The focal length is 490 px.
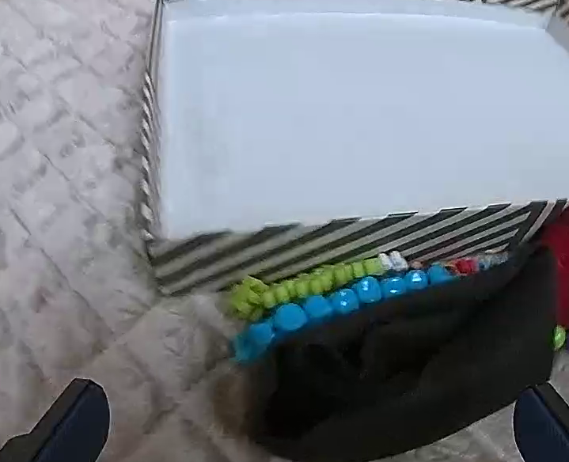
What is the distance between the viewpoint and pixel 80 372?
16.0 centimetres

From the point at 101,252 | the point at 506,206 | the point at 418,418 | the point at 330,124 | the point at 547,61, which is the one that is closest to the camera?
the point at 418,418

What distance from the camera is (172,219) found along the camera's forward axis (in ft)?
0.674

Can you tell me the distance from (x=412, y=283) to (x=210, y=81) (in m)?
0.175

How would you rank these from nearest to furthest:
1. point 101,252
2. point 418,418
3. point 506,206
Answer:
point 418,418, point 506,206, point 101,252

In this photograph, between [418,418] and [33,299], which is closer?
[418,418]

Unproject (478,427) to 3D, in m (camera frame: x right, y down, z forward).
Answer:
(0.068, 0.069, 0.153)

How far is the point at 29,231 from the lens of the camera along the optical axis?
0.670 feet

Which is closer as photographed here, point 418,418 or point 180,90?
point 418,418

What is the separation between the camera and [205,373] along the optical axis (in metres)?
0.163

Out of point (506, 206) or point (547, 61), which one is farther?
point (547, 61)

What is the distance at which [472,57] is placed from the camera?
0.305 meters

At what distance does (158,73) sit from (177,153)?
0.218 ft

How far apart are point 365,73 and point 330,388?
0.703 feet

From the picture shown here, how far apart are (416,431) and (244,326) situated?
7.6 centimetres

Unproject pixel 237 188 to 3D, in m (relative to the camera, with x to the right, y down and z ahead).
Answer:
(-0.021, -0.019, 0.218)

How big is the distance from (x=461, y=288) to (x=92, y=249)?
0.484ft

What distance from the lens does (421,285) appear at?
6.09 inches

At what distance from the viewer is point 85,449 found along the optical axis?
93 millimetres

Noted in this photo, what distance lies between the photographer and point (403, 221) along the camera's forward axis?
167 millimetres

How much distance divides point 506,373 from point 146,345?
0.400ft

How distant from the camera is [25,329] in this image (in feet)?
0.559

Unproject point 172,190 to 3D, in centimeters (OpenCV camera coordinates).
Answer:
(-5.1, -1.9, 21.6)
